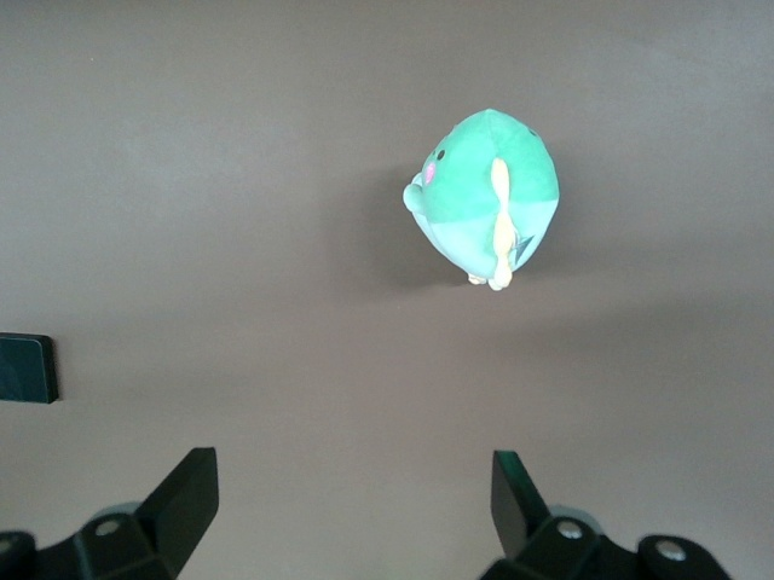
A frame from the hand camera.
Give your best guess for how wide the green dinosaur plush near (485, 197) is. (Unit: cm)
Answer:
10.5 centimetres
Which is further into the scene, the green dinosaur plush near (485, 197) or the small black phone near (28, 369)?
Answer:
The small black phone
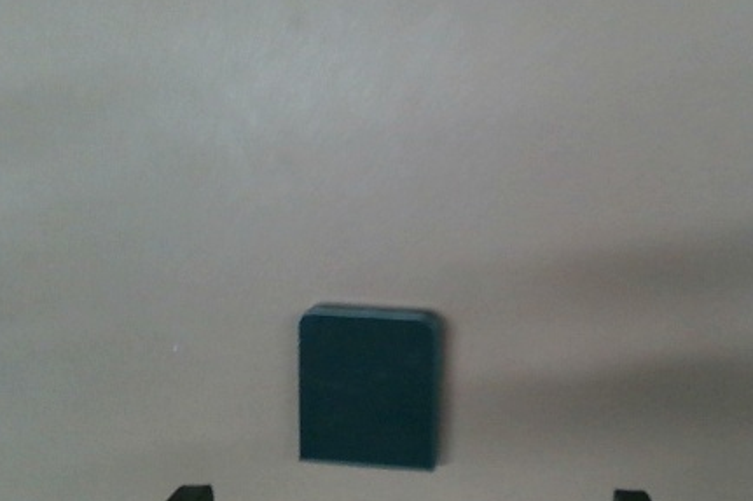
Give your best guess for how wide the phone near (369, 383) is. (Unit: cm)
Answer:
7.6 centimetres
